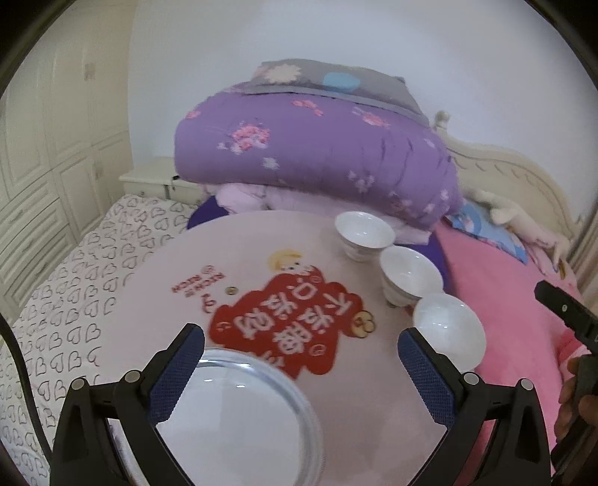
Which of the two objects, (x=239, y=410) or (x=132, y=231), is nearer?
(x=239, y=410)

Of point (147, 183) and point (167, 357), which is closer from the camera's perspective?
point (167, 357)

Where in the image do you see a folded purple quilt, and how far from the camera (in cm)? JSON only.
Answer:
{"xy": [321, 150], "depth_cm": 59.7}

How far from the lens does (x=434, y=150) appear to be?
60.0cm

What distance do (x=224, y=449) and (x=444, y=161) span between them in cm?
87.2

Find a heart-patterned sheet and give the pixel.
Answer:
[75, 299]

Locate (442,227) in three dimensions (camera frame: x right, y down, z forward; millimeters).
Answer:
(725, -162, 1015)

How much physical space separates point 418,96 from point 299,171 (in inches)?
35.86

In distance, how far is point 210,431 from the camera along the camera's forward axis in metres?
0.217

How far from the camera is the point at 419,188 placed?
59.4 centimetres

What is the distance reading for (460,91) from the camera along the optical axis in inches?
30.82

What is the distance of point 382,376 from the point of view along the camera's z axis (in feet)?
0.984

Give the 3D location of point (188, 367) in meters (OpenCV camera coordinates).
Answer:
(-0.045, 0.045, 0.085)

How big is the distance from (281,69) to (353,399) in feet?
3.211

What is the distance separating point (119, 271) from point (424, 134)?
1.402 metres

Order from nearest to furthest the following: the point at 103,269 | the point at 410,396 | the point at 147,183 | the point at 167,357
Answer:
1. the point at 167,357
2. the point at 410,396
3. the point at 103,269
4. the point at 147,183

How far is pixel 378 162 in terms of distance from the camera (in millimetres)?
589

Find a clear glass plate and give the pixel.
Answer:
[239,423]

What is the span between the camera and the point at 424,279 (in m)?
0.391

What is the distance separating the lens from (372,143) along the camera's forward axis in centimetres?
59.0
